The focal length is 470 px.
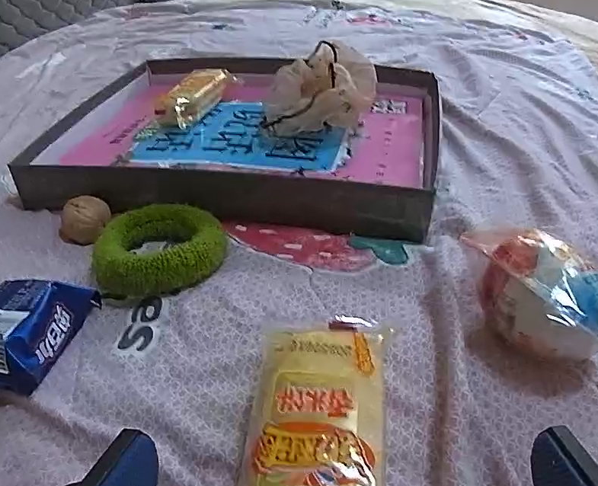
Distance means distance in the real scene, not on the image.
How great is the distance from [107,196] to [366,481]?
248mm

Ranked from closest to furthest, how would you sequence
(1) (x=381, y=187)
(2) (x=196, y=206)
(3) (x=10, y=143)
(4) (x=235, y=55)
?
(1) (x=381, y=187) → (2) (x=196, y=206) → (3) (x=10, y=143) → (4) (x=235, y=55)

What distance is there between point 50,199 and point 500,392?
0.308 m

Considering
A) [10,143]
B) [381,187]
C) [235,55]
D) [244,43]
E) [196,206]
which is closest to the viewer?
[381,187]

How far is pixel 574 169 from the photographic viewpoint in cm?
32.9

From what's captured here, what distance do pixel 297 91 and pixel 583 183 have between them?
0.763 ft

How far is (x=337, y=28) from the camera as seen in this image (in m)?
0.658

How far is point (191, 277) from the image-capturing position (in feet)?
0.728

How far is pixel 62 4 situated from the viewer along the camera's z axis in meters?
0.889

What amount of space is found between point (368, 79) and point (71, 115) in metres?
0.255

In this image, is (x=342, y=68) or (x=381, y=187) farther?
(x=342, y=68)

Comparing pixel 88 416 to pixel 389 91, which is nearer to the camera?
pixel 88 416

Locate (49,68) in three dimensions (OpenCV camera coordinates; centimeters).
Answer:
(-36.9, -26.4, 58.5)

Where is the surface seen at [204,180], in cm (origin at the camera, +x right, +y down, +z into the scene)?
(-5.5, -3.7, 27.0)

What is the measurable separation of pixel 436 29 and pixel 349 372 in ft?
2.314

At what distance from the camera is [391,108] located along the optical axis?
40.5 cm

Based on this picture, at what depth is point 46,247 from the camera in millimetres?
267

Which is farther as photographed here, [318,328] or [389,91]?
[389,91]

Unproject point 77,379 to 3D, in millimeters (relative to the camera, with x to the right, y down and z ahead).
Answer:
(-96, 55, 177)

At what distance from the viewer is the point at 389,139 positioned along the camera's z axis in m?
0.356

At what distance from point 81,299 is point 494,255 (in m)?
0.191

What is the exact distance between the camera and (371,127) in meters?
0.375

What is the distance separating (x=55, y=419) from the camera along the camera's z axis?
0.512 feet
